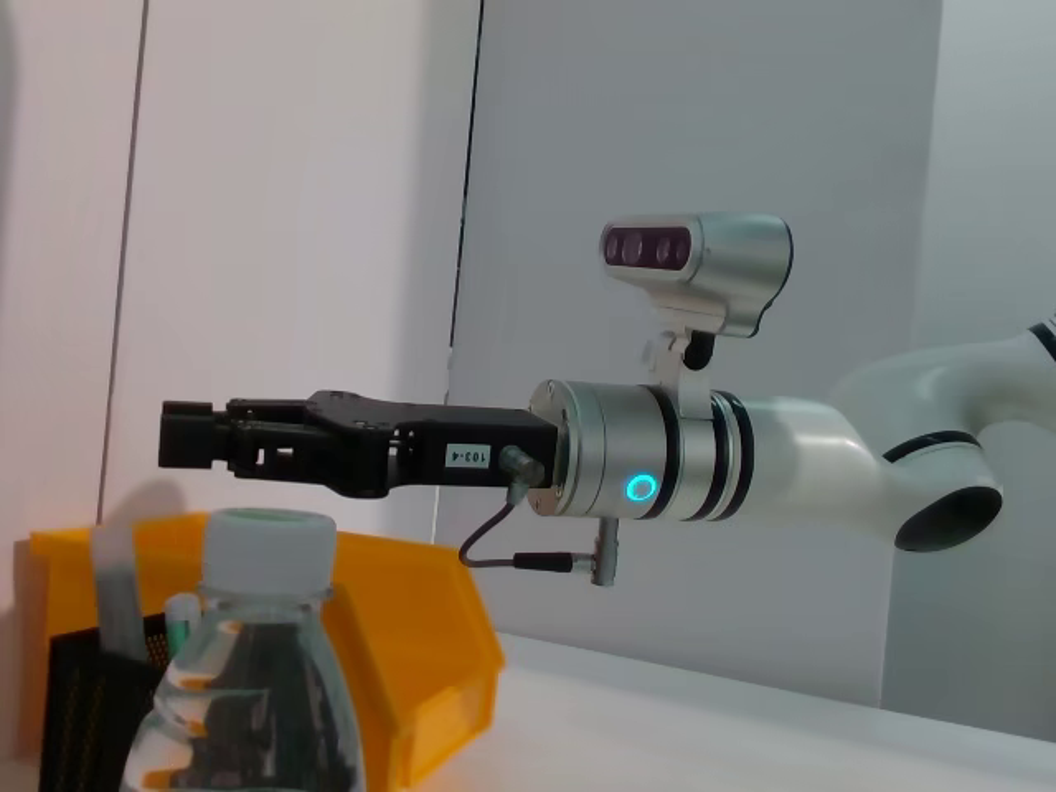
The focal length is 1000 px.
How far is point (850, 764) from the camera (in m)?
0.658
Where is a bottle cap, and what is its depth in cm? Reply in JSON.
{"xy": [261, 551], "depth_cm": 22.6}
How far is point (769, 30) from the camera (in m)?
0.874
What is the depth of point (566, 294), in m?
0.927
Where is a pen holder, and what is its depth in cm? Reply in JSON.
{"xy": [101, 692], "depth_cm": 36.3}
